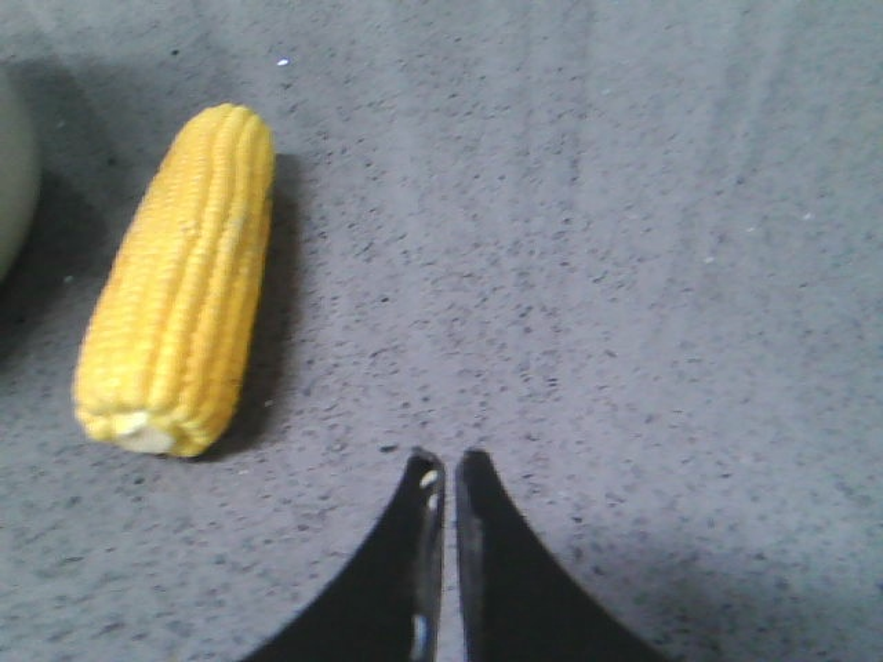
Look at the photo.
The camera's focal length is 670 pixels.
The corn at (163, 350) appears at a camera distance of 21.0 centimetres.
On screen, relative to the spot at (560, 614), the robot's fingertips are higher.
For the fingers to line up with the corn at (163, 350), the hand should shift 8.7 centimetres left.
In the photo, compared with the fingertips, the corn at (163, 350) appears higher.
